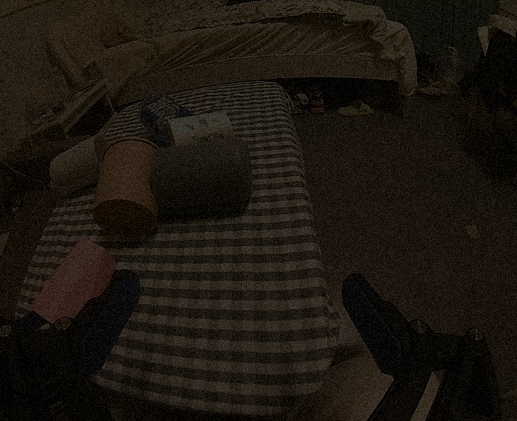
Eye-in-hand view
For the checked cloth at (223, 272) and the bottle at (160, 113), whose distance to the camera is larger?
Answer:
bottle
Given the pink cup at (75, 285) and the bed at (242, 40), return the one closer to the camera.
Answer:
pink cup
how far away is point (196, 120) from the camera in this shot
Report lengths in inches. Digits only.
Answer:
11.6
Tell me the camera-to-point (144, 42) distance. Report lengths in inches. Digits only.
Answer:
39.7
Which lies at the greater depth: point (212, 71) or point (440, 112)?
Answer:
point (440, 112)
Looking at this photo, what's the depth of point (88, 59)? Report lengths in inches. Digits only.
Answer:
40.1
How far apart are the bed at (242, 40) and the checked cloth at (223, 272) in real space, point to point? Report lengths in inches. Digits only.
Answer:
47.6
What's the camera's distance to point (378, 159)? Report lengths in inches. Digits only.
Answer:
41.8
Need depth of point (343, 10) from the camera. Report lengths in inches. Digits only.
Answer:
33.5
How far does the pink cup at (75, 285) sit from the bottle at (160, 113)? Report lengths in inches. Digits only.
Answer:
10.4
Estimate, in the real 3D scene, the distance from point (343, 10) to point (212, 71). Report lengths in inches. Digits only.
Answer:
30.4
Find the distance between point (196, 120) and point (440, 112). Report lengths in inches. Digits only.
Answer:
76.8
